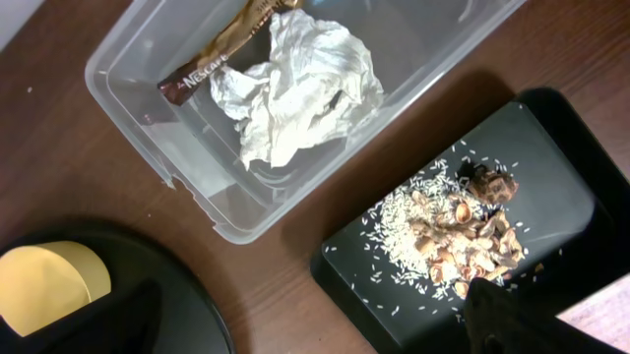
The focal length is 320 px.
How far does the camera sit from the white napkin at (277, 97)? 28.9 cm
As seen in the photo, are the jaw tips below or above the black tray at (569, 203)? below
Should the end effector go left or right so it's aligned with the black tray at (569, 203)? right
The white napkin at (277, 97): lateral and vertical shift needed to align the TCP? left 3.3 cm, then up 1.5 cm
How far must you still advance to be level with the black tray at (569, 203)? 20.0 cm
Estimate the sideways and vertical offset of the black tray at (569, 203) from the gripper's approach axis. right 24.9 cm, then down 8.1 cm
